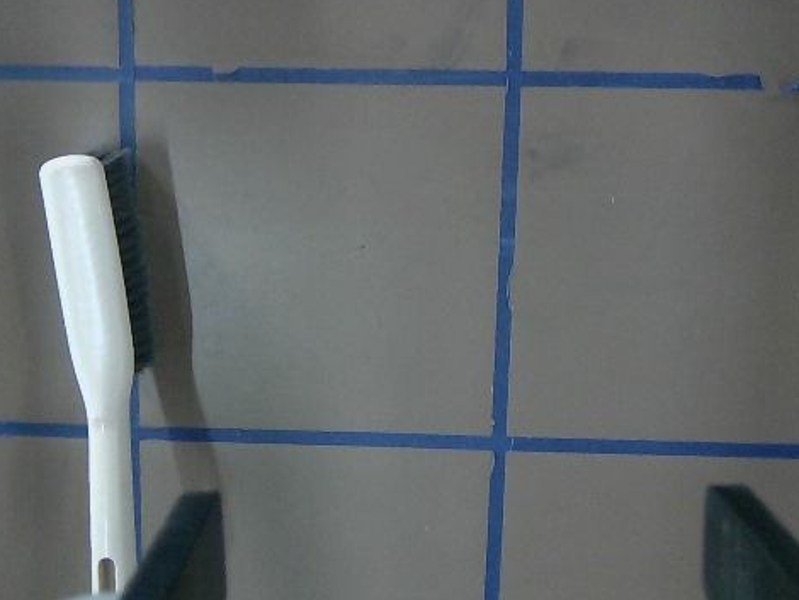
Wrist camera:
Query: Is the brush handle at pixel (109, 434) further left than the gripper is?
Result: yes
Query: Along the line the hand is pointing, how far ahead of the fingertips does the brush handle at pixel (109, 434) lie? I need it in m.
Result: 0.295
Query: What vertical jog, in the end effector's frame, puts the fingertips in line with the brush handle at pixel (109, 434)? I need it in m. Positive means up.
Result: -0.095
